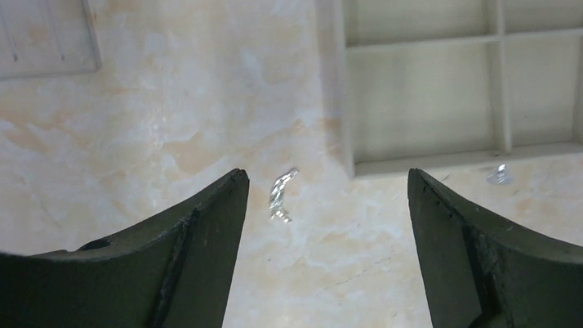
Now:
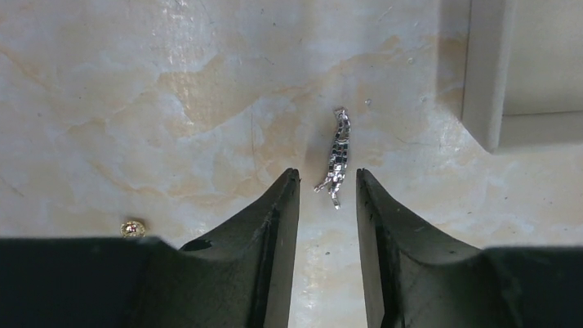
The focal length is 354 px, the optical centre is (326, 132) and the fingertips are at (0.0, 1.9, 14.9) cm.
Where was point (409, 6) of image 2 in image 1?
[306, 102]
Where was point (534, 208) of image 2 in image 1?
[398, 220]
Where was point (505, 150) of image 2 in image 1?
[369, 182]
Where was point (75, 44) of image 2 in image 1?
[114, 126]
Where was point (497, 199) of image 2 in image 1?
[374, 215]
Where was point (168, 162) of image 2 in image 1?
[164, 198]
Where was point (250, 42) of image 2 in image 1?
[218, 124]
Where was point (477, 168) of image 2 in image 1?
[358, 194]
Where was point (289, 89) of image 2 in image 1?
[242, 149]
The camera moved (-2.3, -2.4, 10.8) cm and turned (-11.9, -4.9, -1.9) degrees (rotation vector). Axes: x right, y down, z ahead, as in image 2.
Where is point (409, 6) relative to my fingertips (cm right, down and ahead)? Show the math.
Same point in image 1: (306, 102)
Lens distortion: small
With the camera's turn undone = (306, 102) rotated by (11.9, 4.9, 1.9) degrees = (339, 25)
Shift in x = 339 - 409 = -70 px
Pixels from centre = 339 - 326 = 13 px
Depth = (focal length * move right - pixels from centre * move ahead) / shift = (354 * (-2.3) - 13 * 10.8) / (-70) = (-814.2 - 140.4) / (-70) = -954.6 / (-70) = 13.6 cm
Right of the camera = (x - centre x) * depth / focal length = (409 - 326) * 13.6 / 354 = 3.2 cm
Down from the camera = (y - centre y) * depth / focal length = (6 - 132) * 13.6 / 354 = -4.8 cm
Offset = (right, down, depth) - fingertips = (3.2, -4.8, 13.6) - (0.0, 1.9, 14.9) = (3.2, -6.7, -1.3) cm
Between the fingers? no
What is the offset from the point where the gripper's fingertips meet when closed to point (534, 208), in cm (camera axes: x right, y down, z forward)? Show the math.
Same point in image 1: (398, 220)
Lens distortion: small
With the camera's turn undone = (398, 220) rotated by (11.9, 4.9, 1.9) degrees = (426, 149)
Shift in x = 426 - 534 = -108 px
Pixels from centre = 426 - 326 = 100 px
Depth = (focal length * move right - pixels from centre * move ahead) / shift = (354 * (-2.3) - 100 * 10.8) / (-108) = (-814.2 - 1080) / (-108) = -1894.2 / (-108) = 17.5 cm
Right of the camera = (x - centre x) * depth / focal length = (534 - 326) * 17.5 / 354 = 10.3 cm
Down from the camera = (y - centre y) * depth / focal length = (208 - 132) * 17.5 / 354 = 3.8 cm
Offset = (right, down, depth) - fingertips = (10.3, 3.8, 17.5) - (0.0, 1.9, 14.9) = (10.3, 1.9, 2.6) cm
Between the fingers? no
